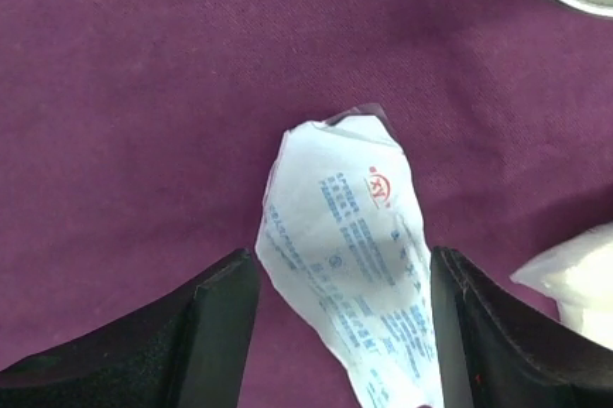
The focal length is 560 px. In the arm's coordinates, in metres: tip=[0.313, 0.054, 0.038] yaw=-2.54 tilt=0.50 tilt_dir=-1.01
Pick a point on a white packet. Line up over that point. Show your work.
White packet: at (341, 247)
Going straight down, the gripper lands at: (343, 244)
Gap right in the image ≈ -0.001 m
Gap up in the image ≈ -0.002 m
Image right, in the arm's axes = (cos(yaw), sin(yaw)) = (cos(-2.54), sin(-2.54)) = (-0.824, -0.566)
Image up, in the arm's axes = (-sin(yaw), cos(yaw)) = (0.566, -0.824)
Move = gap right * image right + gap up * image up = -0.001 * (-0.824, -0.566) + (-0.002) * (0.566, -0.824) = (0.000, 0.002) m
New position = tip + move = (0.313, 0.054) + (0.000, 0.002) = (0.313, 0.056) m
Length of the move = sqrt(0.000^2 + 0.002^2) = 0.002 m
Lined up to begin with (within 0.02 m)? 0.002 < 0.02, so yes
